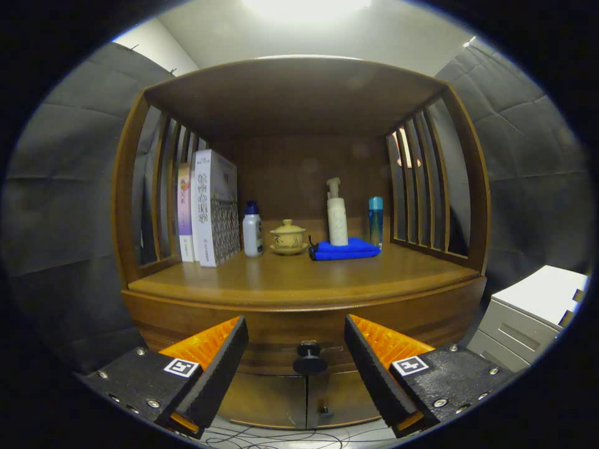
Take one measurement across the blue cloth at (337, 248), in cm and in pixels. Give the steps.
Physical span ≈ 13.7 cm
Opposite edges: (309, 251), (376, 246)
Apparent span = sqrt((376 - 309)^2 + (251 - 246)^2) = 67 px
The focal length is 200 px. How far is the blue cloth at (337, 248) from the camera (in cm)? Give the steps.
Depth = focal length * physical span / apparent span = 200 * 13.7 / 67 = 40.9 cm
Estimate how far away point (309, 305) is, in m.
0.214
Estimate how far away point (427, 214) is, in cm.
36.1
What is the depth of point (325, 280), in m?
0.278
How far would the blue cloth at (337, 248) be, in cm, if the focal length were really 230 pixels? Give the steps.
Depth = focal length * physical span / apparent span = 230 * 13.7 / 67 = 47.0 cm
